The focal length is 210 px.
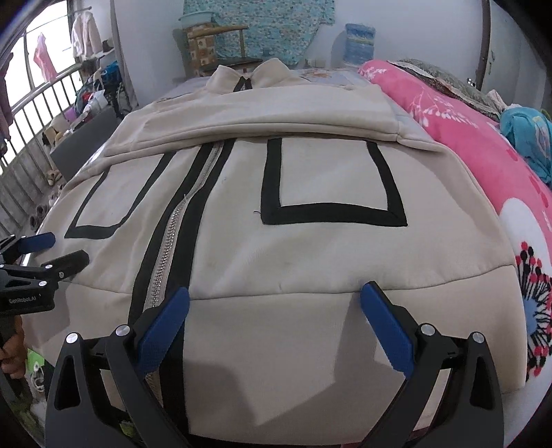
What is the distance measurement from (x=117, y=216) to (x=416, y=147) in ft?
1.075

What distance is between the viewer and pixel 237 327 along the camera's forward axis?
4.14 inches

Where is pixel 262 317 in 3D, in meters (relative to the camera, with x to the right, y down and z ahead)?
(-0.006, 0.049, 0.108)

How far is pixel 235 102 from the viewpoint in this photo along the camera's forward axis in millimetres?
286

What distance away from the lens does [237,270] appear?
0.408ft

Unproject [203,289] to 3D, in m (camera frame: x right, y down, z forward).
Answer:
(-0.041, 0.036, 0.116)

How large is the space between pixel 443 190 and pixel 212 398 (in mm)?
246

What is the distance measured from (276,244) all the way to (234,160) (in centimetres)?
10.8

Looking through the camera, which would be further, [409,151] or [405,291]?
[409,151]

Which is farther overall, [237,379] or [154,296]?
[154,296]

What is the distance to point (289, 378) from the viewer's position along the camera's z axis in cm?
8.9

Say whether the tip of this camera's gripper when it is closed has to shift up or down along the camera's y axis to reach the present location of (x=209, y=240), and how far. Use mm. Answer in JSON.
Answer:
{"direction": "up", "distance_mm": 28}

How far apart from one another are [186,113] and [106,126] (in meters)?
1.361

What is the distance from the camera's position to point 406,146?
0.671ft

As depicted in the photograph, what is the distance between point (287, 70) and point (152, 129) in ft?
0.958

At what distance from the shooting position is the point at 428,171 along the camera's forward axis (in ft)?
0.570

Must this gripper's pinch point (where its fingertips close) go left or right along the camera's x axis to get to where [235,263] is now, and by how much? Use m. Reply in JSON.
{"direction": "left", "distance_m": 0.024}

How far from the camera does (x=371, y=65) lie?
529 mm

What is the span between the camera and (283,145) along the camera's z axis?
21.1cm

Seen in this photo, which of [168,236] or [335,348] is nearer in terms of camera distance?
[335,348]

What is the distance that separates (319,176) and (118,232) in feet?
0.589

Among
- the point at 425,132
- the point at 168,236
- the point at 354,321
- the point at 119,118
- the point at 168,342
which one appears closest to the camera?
the point at 168,342

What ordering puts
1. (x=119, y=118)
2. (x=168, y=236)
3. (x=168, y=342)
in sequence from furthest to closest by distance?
(x=119, y=118), (x=168, y=236), (x=168, y=342)

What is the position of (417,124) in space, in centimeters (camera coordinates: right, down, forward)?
(22.2, -15.8, 24.3)

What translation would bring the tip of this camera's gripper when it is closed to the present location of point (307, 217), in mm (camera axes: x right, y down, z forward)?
(23, -44, 21)

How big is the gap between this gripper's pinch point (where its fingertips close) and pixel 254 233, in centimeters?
3.8

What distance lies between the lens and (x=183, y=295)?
0.103 metres
